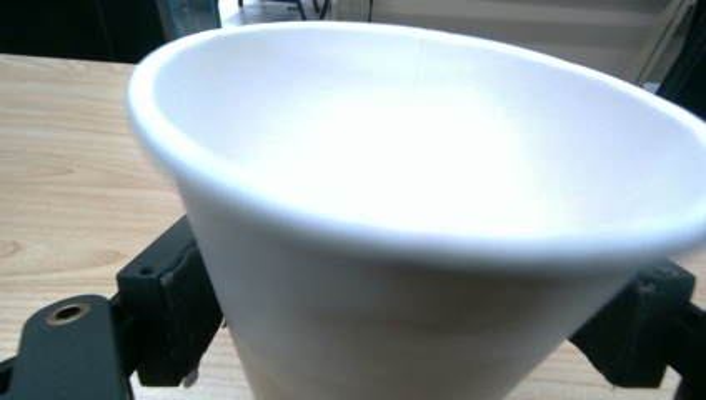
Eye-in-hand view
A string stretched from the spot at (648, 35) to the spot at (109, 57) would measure 190.9 cm.
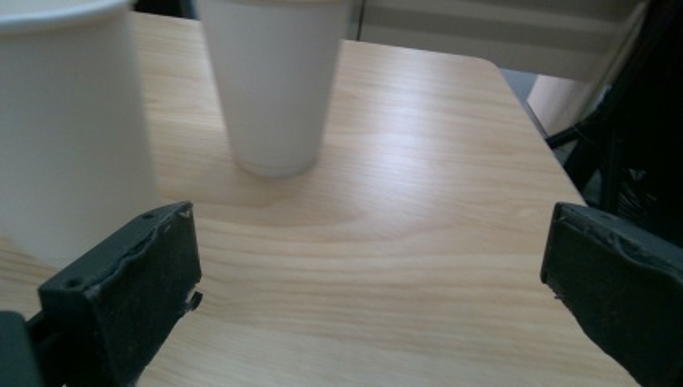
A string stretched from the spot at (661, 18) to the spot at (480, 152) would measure 124.1 cm.
